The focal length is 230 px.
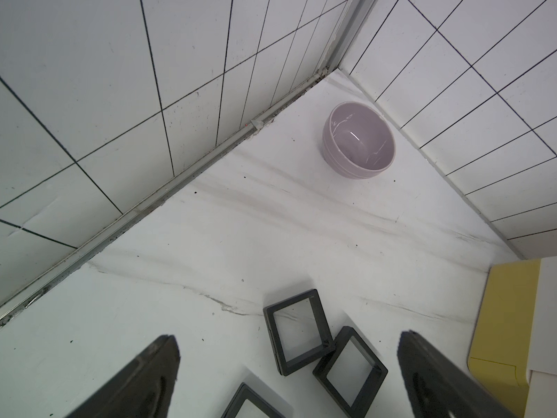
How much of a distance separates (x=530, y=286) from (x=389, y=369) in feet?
0.838

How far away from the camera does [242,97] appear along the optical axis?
1.094 feet

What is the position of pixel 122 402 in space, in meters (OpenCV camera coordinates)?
(-0.043, 0.051, 0.065)

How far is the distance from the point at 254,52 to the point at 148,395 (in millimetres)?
313

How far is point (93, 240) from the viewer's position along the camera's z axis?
276mm

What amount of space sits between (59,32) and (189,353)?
0.857ft

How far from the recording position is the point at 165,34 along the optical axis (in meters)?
0.176

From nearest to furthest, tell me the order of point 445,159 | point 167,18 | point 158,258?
1. point 167,18
2. point 158,258
3. point 445,159

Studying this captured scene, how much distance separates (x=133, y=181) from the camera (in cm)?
26.9

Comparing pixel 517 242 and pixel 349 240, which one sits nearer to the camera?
pixel 349 240

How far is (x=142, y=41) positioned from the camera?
0.165m

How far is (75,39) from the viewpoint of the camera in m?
0.134

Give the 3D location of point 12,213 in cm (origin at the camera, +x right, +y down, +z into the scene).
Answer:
(-20.2, 0.3, 18.0)

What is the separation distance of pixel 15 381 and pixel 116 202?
0.166 meters

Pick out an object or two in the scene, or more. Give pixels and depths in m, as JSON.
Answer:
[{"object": "black boxes", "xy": [350, 371], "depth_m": 0.293}]

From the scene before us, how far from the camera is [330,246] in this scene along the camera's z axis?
33.8 cm

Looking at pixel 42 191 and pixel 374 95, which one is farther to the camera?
pixel 374 95

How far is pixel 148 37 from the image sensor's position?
0.548 ft
